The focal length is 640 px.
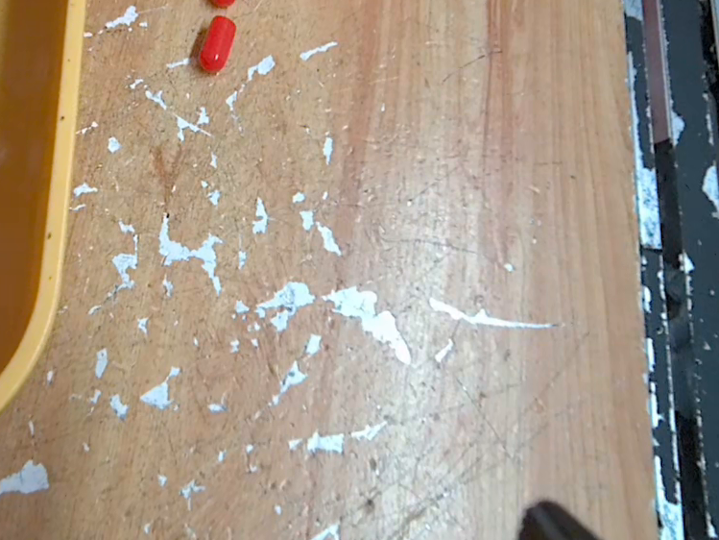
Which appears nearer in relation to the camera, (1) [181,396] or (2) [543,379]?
(1) [181,396]

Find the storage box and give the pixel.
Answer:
(69, 6)

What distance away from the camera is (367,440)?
0.833 feet

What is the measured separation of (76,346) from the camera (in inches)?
8.76

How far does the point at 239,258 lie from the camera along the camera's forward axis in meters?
0.251

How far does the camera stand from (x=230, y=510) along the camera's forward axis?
9.11 inches

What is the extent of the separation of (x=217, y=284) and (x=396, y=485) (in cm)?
9.1

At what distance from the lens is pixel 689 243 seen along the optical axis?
0.324 m

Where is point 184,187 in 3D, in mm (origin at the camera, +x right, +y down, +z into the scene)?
(-70, -30, 249)

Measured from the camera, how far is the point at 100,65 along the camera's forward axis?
0.248 m

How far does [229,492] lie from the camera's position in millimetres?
232

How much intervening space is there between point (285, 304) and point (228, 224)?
0.119ft

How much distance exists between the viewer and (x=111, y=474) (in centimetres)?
21.9

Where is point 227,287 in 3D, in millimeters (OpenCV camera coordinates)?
(-52, 6, 247)

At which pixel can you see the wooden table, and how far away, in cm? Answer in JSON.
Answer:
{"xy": [404, 167], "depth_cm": 28.5}

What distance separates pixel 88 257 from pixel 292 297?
80 millimetres

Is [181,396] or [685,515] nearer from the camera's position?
[181,396]

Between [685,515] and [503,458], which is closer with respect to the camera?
[503,458]

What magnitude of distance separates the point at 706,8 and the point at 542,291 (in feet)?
0.586
